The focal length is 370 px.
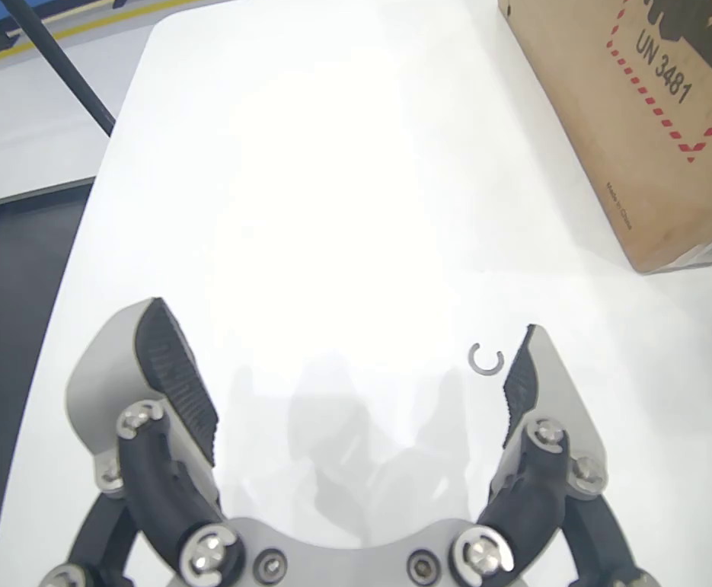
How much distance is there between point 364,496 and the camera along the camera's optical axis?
17.2 cm

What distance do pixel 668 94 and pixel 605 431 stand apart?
6.38 inches

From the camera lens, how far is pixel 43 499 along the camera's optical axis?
0.186m

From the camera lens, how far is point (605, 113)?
215 millimetres

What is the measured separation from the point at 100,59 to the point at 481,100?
84.08 inches

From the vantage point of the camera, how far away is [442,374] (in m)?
0.196

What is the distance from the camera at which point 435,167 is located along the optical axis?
264mm

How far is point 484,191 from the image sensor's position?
0.249 meters

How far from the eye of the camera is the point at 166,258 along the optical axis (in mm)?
254

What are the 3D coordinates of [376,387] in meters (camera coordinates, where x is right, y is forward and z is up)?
(0.012, 0.196, -0.051)

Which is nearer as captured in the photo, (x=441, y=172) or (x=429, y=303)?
(x=429, y=303)

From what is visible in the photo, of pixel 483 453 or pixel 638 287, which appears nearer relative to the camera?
pixel 483 453

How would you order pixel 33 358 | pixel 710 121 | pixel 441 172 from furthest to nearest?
1. pixel 33 358
2. pixel 441 172
3. pixel 710 121

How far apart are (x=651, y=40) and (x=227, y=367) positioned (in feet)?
0.901

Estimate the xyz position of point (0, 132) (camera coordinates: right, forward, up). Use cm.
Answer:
(-154.7, 148.3, 70.7)

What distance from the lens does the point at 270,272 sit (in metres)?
0.238

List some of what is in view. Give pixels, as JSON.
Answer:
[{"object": "small metal C-shaped ring", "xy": [486, 357]}]

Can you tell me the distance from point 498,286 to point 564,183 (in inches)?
3.68
